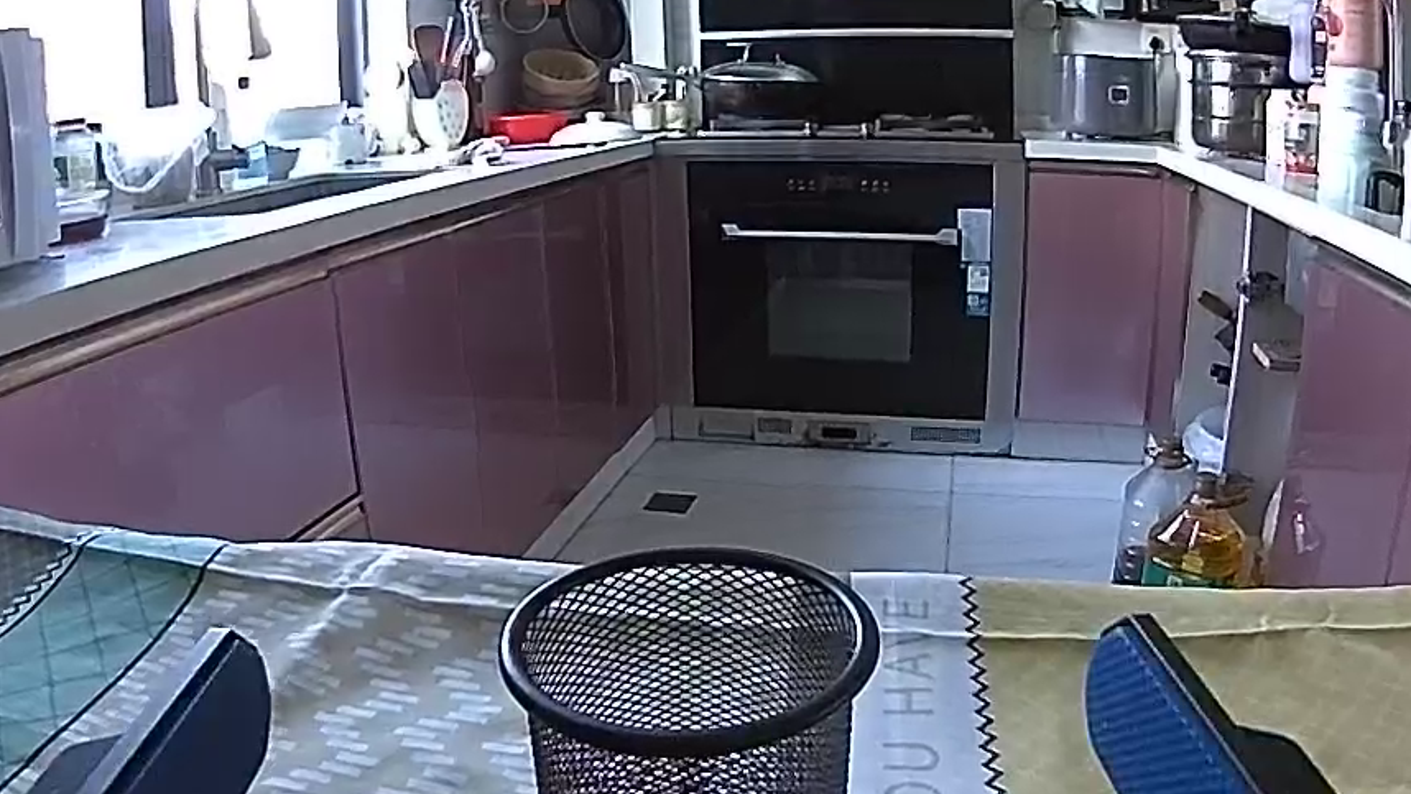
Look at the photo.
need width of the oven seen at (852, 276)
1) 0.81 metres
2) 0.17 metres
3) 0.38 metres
1) 0.81 metres
